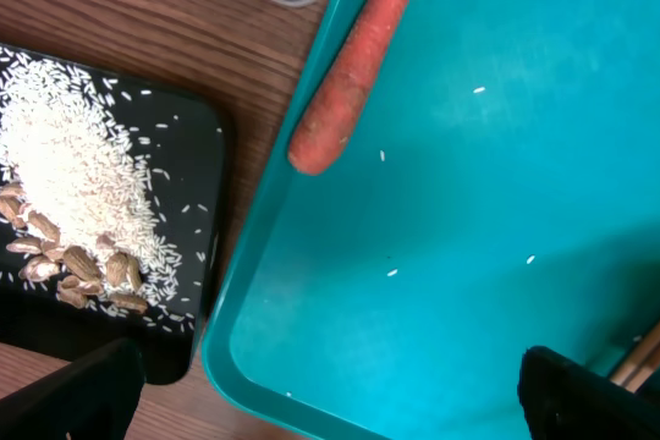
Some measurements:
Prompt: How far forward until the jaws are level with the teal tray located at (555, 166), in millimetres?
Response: 143 millimetres from the fingertips.

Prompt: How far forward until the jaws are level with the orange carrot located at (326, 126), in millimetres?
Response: 134 millimetres from the fingertips.

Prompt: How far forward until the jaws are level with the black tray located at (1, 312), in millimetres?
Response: 147 millimetres from the fingertips.

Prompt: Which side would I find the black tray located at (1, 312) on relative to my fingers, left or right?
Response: Left for the black tray located at (1, 312).

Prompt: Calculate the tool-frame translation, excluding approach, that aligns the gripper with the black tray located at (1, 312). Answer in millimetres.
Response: You'd move 231 millimetres left and 106 millimetres down.

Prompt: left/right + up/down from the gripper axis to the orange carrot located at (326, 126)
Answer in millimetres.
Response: Move 2 millimetres left and 26 millimetres up.

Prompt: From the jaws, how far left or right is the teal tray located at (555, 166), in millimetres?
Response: 126 millimetres right, approximately.

